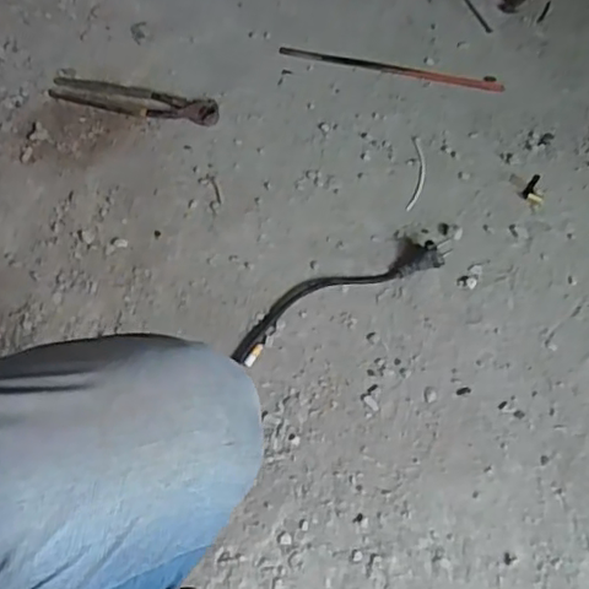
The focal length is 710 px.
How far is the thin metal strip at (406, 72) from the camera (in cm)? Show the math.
Edges: (279, 52), (504, 86)
Actual size ~ 31.4 cm
Size in pixels = sqrt((504 - 279)**2 + (86 - 52)**2) = 228 px
Distance = focal length * actual size / size in pixels = 710 * 31.4 / 228 = 97.8 cm
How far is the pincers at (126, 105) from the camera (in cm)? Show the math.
Edges: (49, 89), (219, 116)
Actual size ~ 22.3 cm
Size in pixels = sqrt((219 - 49)**2 + (116 - 89)**2) = 172 px
Distance = focal length * actual size / size in pixels = 710 * 22.3 / 172 = 92.1 cm
